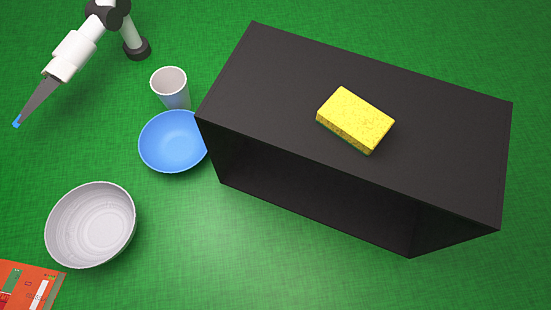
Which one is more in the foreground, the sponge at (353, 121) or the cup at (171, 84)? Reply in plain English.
Looks like the sponge.
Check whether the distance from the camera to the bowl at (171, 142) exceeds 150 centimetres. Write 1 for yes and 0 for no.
0
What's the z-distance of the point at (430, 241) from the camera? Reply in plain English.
Around 58.4 centimetres.
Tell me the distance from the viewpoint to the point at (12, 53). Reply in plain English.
About 88.3 centimetres from the camera.
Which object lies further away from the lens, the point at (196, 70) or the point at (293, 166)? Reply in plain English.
The point at (196, 70), by depth.
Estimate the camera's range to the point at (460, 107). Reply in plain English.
Depth: 48.8 centimetres.
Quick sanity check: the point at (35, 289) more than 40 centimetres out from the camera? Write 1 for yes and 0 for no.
1
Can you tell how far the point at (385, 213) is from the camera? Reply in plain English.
It's roughly 70.3 centimetres from the lens.
